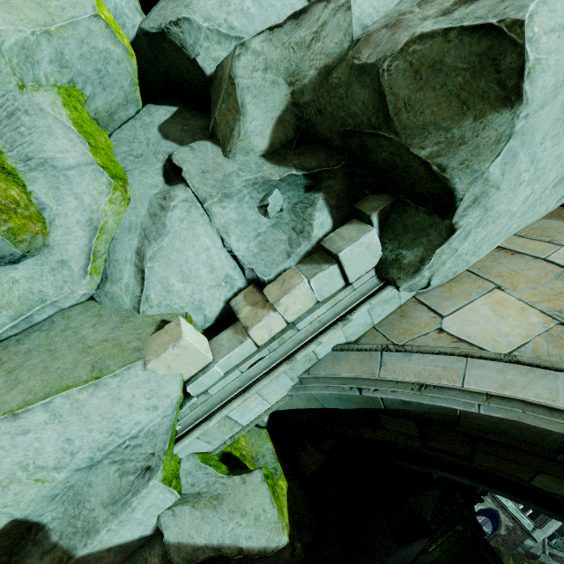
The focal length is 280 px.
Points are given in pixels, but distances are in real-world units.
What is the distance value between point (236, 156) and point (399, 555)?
7.29m

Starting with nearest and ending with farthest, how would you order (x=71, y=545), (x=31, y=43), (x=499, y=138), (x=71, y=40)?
1. (x=499, y=138)
2. (x=71, y=545)
3. (x=31, y=43)
4. (x=71, y=40)

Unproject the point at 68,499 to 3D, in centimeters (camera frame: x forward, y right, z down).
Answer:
(283, -214, 218)

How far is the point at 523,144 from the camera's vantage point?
2.19 metres

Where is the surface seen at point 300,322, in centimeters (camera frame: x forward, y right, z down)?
(313, 21, 46)

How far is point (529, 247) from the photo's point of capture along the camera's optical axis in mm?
3301

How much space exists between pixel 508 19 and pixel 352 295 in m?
2.40

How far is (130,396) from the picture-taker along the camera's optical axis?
2693 millimetres

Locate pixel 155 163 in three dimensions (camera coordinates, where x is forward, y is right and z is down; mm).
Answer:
(3842, -1723, -1615)

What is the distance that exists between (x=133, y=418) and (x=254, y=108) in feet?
11.4

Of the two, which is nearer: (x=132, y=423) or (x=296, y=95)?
(x=132, y=423)

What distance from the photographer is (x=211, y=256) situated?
3.34 meters

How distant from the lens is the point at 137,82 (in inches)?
165

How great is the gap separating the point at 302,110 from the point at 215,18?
1.85 meters

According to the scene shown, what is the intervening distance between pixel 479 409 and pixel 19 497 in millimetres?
4206

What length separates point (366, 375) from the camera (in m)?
2.99

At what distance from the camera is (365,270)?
3.15 meters

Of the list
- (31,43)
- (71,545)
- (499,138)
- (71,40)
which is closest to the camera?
(499,138)

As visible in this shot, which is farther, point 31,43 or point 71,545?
point 31,43

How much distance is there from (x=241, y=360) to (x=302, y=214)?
1.79 metres

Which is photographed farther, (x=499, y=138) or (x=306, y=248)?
(x=306, y=248)

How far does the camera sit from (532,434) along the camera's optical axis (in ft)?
8.04

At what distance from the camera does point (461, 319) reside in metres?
3.09
